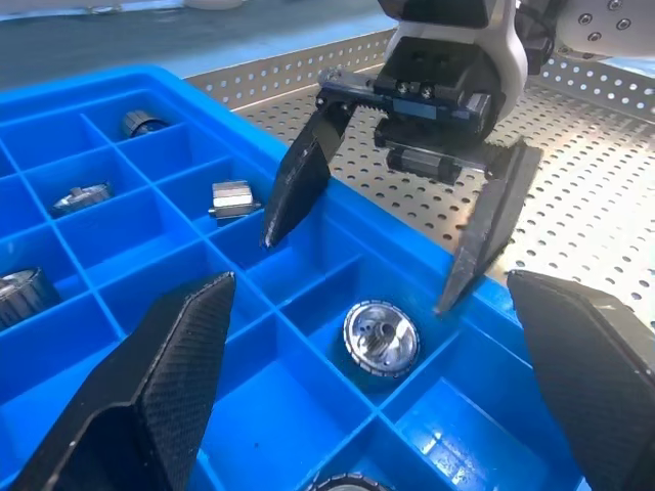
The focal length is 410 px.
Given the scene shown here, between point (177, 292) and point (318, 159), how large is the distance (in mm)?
112

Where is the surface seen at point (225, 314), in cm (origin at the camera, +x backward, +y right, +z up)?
(-9.5, -2.5, -1.6)

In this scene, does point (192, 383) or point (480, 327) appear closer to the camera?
point (192, 383)

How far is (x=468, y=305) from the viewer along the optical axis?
0.504 feet

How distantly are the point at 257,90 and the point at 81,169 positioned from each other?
0.685 ft

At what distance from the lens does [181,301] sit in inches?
3.06

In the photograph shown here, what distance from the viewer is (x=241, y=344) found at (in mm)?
160

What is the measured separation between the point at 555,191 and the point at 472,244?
0.218 metres

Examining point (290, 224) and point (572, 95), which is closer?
point (290, 224)

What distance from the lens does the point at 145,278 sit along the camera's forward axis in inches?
7.03

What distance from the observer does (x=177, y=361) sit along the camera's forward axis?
6.9 cm

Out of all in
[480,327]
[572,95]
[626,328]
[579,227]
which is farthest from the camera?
[572,95]

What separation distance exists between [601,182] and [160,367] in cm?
37.6

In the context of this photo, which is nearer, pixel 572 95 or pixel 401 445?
pixel 401 445

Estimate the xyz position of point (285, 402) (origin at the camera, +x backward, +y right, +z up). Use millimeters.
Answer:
(-166, -19, -64)

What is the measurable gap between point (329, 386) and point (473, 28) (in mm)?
145

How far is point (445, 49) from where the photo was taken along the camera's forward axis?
0.154m

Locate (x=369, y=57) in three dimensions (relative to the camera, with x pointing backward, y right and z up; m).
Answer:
(-0.482, 0.049, 0.233)

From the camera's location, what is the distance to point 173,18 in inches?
22.46

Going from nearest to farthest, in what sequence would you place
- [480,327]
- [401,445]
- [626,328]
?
[626,328], [401,445], [480,327]

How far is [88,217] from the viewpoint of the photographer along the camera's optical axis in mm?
202

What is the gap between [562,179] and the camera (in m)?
0.330

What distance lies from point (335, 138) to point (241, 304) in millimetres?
90
